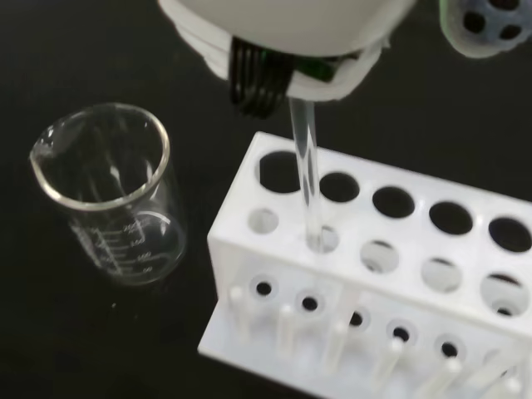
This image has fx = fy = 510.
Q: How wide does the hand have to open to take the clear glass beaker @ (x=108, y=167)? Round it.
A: 7 cm
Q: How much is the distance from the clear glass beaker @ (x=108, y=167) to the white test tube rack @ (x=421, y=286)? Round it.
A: 19 cm
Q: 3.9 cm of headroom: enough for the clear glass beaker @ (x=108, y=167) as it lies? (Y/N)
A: N
